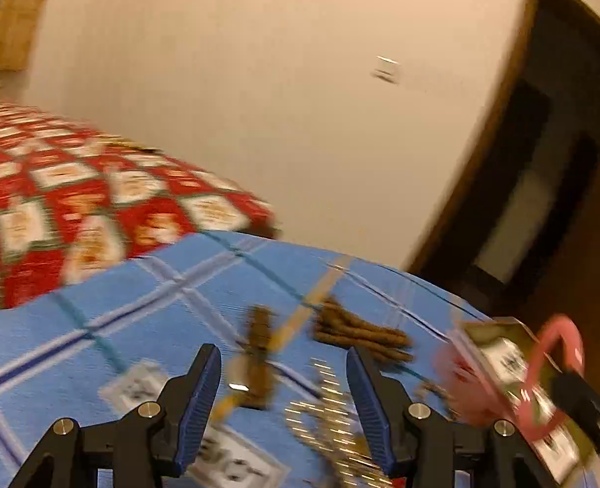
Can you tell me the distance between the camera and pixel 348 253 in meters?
1.414

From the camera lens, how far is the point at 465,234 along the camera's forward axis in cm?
272.0

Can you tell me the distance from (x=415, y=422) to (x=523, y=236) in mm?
3371

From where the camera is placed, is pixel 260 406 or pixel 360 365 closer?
pixel 360 365

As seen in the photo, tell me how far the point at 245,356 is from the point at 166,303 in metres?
0.064

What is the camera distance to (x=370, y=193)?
1295 millimetres

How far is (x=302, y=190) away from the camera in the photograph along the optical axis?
1.362 metres

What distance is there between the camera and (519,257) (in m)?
2.619

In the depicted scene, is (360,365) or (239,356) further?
(239,356)

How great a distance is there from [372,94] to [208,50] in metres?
0.800

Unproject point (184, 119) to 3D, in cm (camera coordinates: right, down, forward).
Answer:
(-56.4, -63.6, 136.4)

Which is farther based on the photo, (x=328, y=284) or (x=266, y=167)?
(x=266, y=167)

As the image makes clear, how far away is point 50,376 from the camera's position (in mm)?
98

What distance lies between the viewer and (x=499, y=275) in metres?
2.763

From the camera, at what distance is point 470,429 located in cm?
6.6

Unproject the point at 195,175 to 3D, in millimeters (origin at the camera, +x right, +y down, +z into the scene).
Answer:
(-170, -116, 474)

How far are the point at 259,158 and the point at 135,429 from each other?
1.376 metres

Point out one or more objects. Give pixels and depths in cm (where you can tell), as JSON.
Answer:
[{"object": "pink bangle", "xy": [555, 372]}, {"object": "box", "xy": [506, 352], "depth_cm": 30.0}, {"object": "dark doorway", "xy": [550, 155]}, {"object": "blue checked cloth", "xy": [57, 352], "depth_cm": 10.9}, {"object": "gold chain", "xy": [338, 431]}, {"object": "brown strip", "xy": [259, 352], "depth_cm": 18.3}]
